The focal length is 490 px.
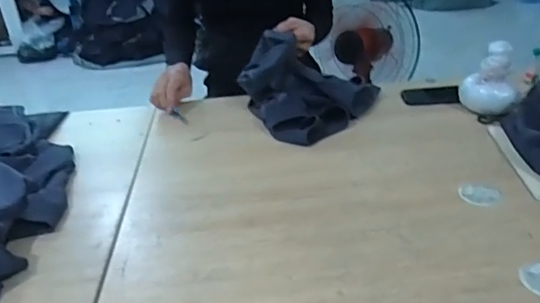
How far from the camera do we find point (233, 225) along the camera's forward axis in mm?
786

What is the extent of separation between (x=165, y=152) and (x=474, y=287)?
625 mm

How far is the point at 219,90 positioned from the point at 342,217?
0.81 m

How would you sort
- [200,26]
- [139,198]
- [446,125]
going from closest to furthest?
1. [139,198]
2. [446,125]
3. [200,26]

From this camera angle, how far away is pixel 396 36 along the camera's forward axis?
1.75m

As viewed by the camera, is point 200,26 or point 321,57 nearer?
point 200,26

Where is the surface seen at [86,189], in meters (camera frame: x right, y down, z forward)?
(-0.335, 0.070, 0.892)

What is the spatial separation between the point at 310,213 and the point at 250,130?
318mm

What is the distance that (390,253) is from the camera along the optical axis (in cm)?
70.0

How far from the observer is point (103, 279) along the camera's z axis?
0.70m

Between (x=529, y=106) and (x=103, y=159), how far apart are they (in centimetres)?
82.0

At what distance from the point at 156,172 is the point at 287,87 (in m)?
0.35

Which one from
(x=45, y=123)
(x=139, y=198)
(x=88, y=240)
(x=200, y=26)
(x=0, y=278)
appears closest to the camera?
(x=0, y=278)

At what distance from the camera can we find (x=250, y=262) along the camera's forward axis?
71.2 cm

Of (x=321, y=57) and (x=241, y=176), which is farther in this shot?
(x=321, y=57)

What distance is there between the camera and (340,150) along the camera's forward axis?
92.7cm

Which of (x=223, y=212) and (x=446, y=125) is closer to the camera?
(x=223, y=212)

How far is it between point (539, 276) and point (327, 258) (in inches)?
10.97

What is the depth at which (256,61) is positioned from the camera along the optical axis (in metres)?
1.09

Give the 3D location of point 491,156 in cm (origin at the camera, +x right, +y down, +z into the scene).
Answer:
(41.0, 1.0, 90.5)

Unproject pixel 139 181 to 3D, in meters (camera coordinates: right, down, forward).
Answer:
(-0.245, 0.057, 0.914)

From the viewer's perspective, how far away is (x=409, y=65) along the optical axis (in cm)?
170.1

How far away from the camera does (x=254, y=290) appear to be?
66.4cm
